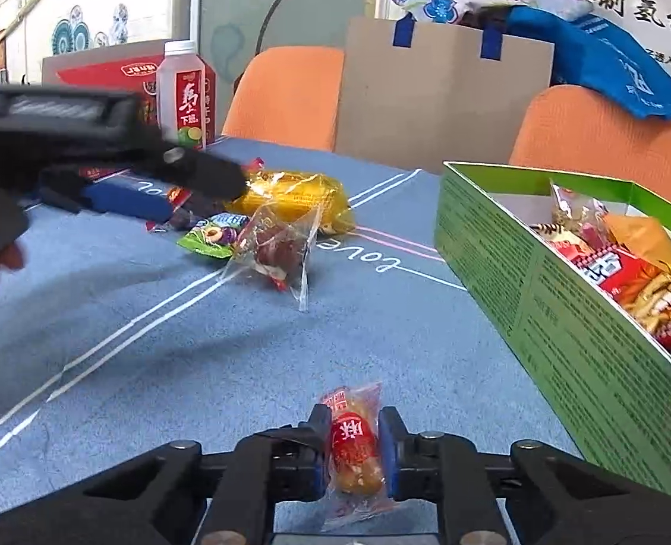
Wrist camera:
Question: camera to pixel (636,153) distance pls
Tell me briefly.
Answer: 57.0cm, roughly.

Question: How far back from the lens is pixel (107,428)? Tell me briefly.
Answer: Pixel (107,428) sits about 17.2cm away.

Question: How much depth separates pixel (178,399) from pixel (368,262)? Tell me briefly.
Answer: Depth difference is 12.3cm.

